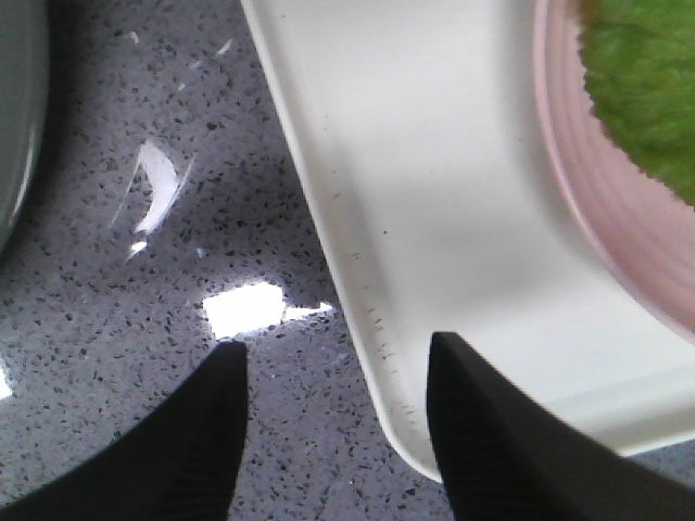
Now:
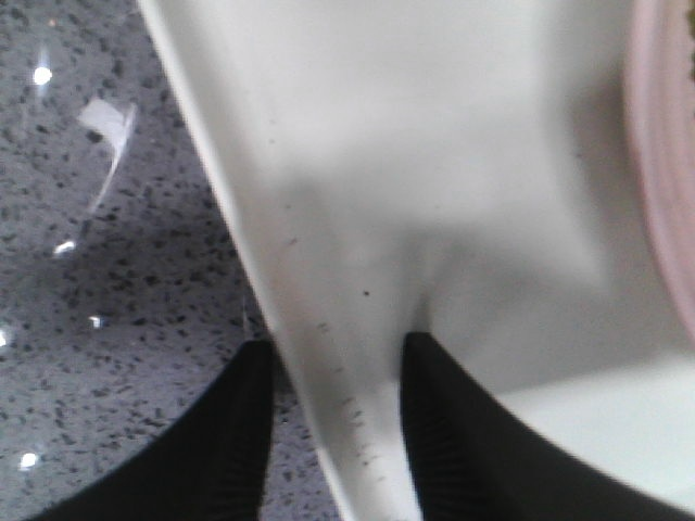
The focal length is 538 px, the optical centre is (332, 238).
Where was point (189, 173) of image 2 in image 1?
[270, 150]
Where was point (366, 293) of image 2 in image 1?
[385, 232]
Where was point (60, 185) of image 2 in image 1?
[186, 157]
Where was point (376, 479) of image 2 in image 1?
[392, 371]
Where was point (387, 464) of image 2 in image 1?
[399, 359]
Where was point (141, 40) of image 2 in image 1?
[246, 66]
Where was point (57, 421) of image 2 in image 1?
[166, 328]
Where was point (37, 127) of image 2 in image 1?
[175, 119]
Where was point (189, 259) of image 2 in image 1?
[266, 209]
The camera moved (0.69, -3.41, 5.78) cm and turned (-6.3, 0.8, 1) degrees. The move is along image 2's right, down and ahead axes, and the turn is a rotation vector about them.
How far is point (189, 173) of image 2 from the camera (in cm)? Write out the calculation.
In image 1: (270, 150)
Lens distortion: small
Without the rotation = (270, 150) rotated by (6.3, -0.8, -1) degrees = (259, 89)
Shift in y = 89 - 173 = -84 px
Pixels from centre = 89 - 238 = -149 px
Depth = (focal length * move down - pixels from centre * move ahead) / shift = (538 * (-3.41) - (-149) * 5.78) / (-84) = (-1834.58 - (-861.22)) / (-84) = -973.36 / (-84) = 11.6 cm
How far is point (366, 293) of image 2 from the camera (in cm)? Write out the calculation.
In image 1: (385, 232)
Lens distortion: small
Without the rotation = (385, 232) rotated by (6.3, -0.8, -1) degrees = (377, 172)
Shift in y = 172 - 293 = -121 px
Pixels from centre = 172 - 238 = -66 px
Depth = (focal length * move down - pixels from centre * move ahead) / shift = (538 * (-3.41) - (-66) * 5.78) / (-121) = (-1834.58 - (-381.48)) / (-121) = -1453.1 / (-121) = 12.0 cm
